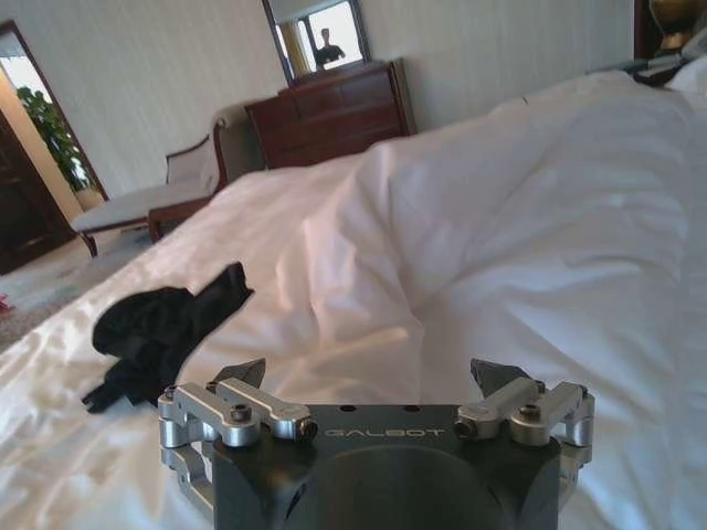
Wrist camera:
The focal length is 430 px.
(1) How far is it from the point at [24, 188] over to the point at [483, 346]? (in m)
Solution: 5.603 metres
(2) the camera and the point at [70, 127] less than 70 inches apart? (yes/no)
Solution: no
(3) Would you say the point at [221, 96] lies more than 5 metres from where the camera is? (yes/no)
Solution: no
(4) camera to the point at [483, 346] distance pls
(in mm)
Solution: 379 millimetres
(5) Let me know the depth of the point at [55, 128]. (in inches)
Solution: 187.5 inches
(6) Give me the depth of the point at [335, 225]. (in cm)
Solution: 36.9 centimetres
